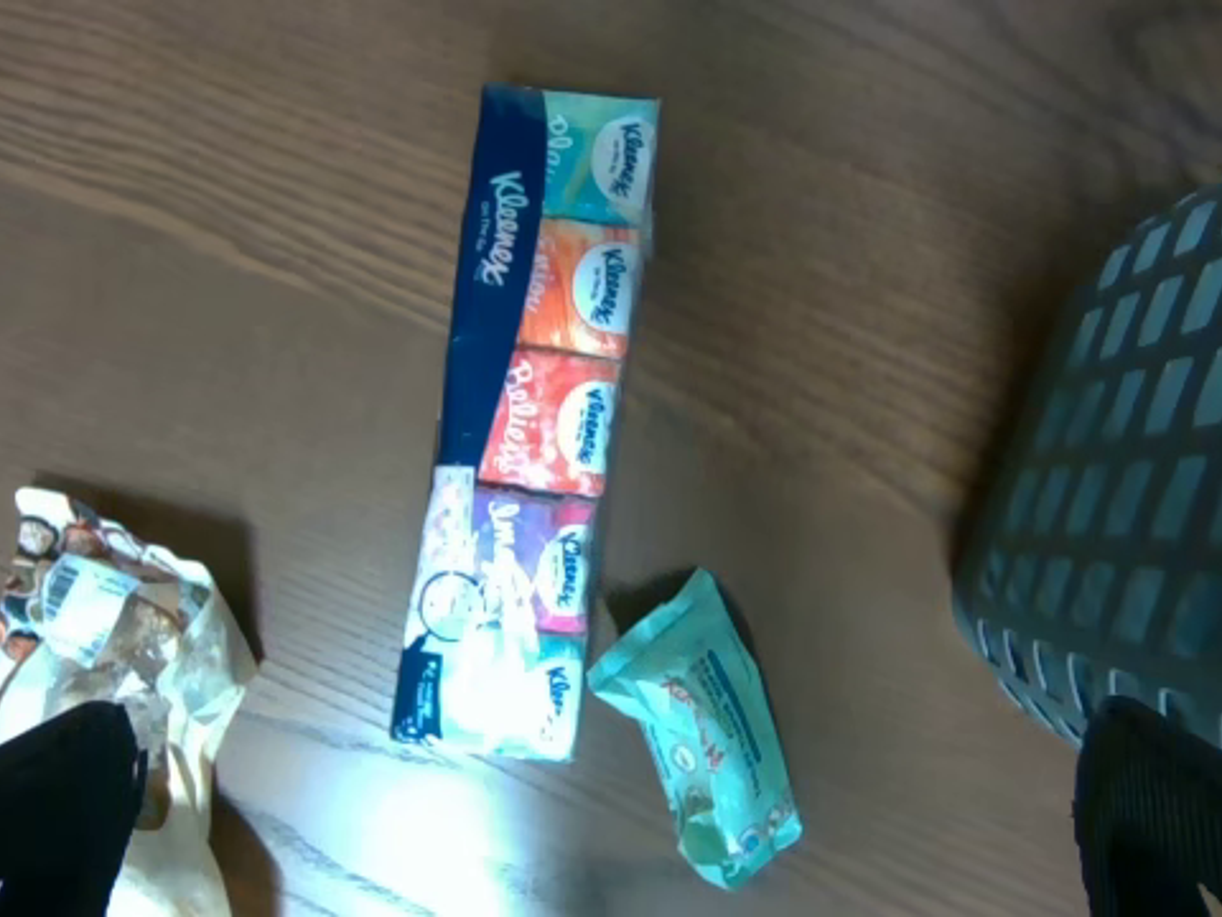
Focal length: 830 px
Input: To drag the wrapper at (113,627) away from the teal pouch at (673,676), should I pull it leftward in the picture?
Output: yes
Input: After trading the spots of the wrapper and the Kleenex tissue pack, which way would the wrapper have moved in the picture, right or left?
Output: right
Input: In pixel coordinates where y counts downward from the top row, which of the Kleenex tissue pack or the teal pouch has the larger y value?
Output: the teal pouch
Input: If someone viewed this photo upside down, would the Kleenex tissue pack look higher than the wrapper to them?
Output: no
